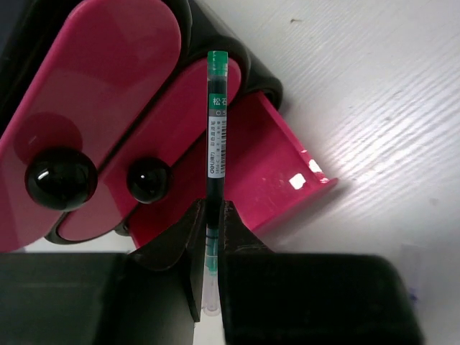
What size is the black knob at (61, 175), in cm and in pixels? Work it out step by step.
True size: about 3.0 cm
Edge pixels: (61, 148), (61, 210)
Size in the image = 210 - 148 = 62 px
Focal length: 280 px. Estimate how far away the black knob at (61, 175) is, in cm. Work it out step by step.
Depth = focal length * true size / size in the image = 280 * 3.0 / 62 = 13.5 cm
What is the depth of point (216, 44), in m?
0.152
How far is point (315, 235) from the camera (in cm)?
21.7
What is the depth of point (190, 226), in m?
0.105
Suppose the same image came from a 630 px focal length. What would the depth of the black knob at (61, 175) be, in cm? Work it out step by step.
Depth = focal length * true size / size in the image = 630 * 3.0 / 62 = 30.5 cm
